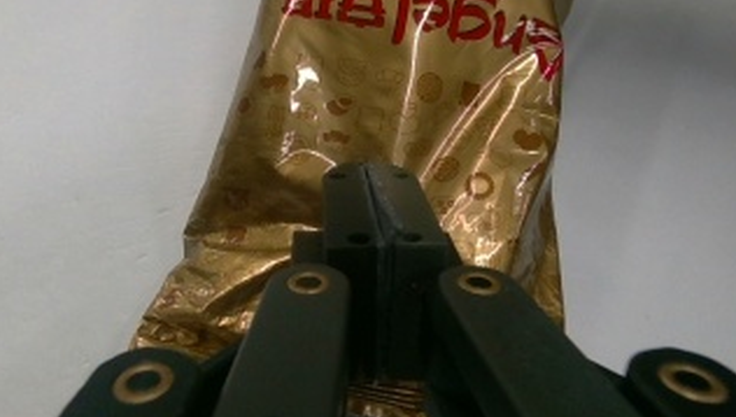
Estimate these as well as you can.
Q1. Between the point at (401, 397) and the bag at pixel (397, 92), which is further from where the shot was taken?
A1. bag at pixel (397, 92)

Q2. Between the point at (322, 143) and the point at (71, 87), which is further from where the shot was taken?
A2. point at (71, 87)

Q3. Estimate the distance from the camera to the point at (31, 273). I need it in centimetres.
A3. 11.2

